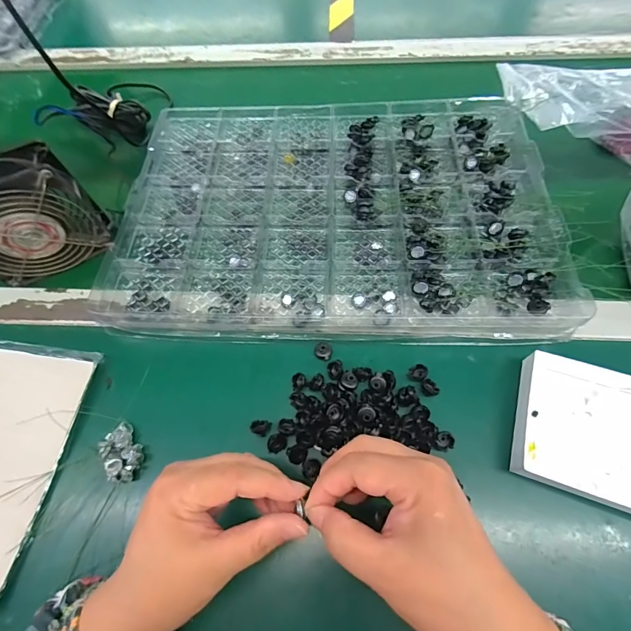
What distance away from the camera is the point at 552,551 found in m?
0.271

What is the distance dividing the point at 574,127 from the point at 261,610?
60.5 centimetres

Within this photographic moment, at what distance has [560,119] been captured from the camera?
408mm

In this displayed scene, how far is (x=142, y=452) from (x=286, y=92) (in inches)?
20.10

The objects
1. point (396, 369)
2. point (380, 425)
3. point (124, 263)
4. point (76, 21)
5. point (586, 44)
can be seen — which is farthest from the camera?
point (76, 21)

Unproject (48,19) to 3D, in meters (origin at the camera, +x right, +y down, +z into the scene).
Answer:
(-0.476, -0.527, 0.666)

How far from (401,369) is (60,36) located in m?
0.852

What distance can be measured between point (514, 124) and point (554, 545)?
0.431 metres

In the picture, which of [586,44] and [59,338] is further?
[586,44]

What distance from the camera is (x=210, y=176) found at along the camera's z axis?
440mm

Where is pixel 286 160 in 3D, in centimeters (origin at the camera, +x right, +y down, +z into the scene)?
(-3.6, -18.8, 45.3)

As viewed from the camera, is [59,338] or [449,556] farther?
[59,338]

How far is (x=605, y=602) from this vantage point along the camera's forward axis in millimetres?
258

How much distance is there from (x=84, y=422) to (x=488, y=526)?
0.349 m

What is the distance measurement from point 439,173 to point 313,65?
0.299 m

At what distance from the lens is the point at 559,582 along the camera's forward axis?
26.3cm

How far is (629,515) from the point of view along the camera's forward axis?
276mm

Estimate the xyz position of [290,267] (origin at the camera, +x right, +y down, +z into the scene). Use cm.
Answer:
(-2.5, -4.8, 37.3)

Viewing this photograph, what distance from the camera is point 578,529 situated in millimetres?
275

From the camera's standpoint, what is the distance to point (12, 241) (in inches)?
14.23

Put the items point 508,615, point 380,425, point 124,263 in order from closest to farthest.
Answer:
point 508,615 → point 380,425 → point 124,263

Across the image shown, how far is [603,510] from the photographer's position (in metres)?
0.279

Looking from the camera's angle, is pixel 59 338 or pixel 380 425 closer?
pixel 380 425
